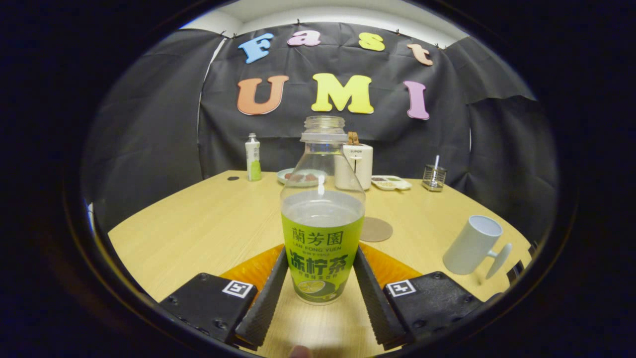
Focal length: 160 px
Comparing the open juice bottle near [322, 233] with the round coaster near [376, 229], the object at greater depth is the round coaster.
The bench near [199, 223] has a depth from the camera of 25.6 cm.
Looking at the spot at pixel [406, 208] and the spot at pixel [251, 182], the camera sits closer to the spot at pixel [406, 208].
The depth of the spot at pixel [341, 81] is 73.4 cm.
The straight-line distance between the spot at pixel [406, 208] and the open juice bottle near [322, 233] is 38.1 cm.
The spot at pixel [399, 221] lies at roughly 32.3 cm from the camera.
